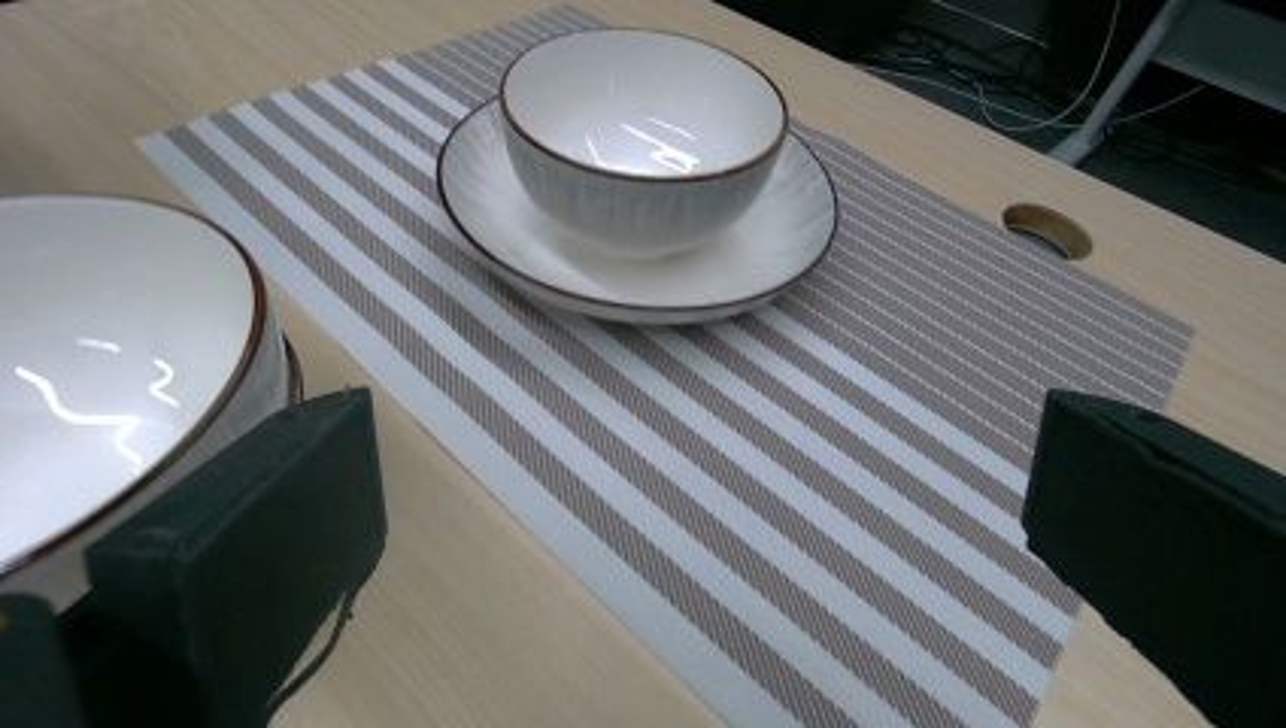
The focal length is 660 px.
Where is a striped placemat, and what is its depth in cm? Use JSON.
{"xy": [762, 462], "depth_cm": 24.5}
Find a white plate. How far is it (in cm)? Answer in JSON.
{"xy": [693, 286], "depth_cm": 29.2}
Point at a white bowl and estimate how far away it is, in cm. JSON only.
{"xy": [653, 86], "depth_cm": 29.3}
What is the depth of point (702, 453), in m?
0.24
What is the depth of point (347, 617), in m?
0.19
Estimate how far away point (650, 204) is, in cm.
23.4
